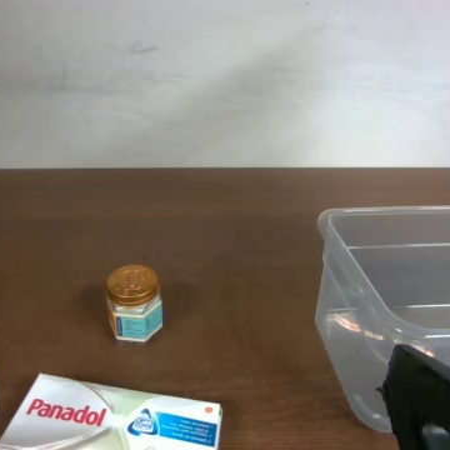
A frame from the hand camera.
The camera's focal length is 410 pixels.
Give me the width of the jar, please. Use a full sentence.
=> The span of the jar from edge to edge is 4.1 cm.
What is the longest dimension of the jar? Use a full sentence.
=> The longest visible dimension of the jar is 6.0 cm.
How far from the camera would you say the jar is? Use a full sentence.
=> Looking through the camera, the jar is about 30.9 cm away.
